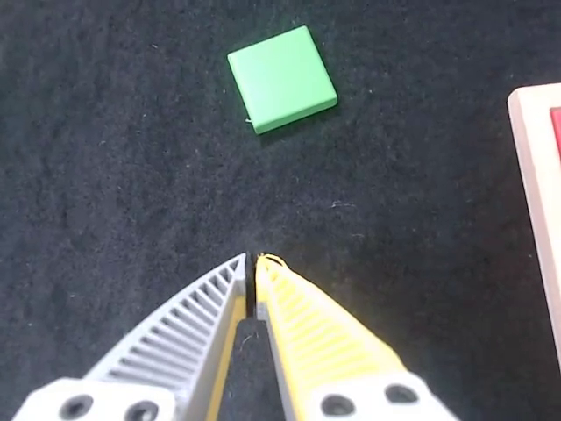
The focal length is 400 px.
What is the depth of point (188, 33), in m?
0.173
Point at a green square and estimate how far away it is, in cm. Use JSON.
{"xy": [283, 79], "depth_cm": 15.8}
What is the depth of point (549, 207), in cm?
14.4
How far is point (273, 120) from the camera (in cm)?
15.6
